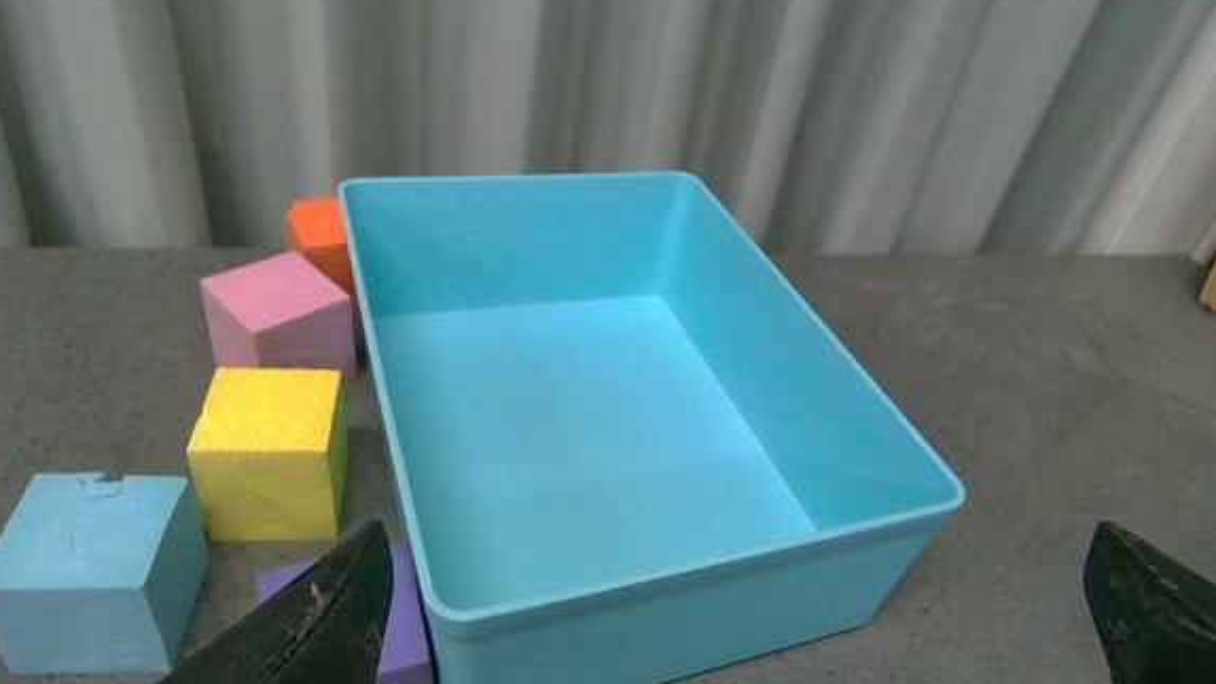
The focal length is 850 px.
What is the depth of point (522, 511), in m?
0.459
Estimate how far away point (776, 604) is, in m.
0.370
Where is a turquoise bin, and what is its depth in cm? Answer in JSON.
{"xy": [659, 483], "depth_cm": 49.4}
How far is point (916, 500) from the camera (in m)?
0.402
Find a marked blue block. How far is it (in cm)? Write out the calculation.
Pixel: (94, 568)
Edges: (91, 473), (91, 672)
Size in the image = 672 - 473 = 199 px
Physical size ≈ 8.3 cm
Depth = focal length · physical size / size in the image = 850 · 8.3 / 199 = 35.5 cm
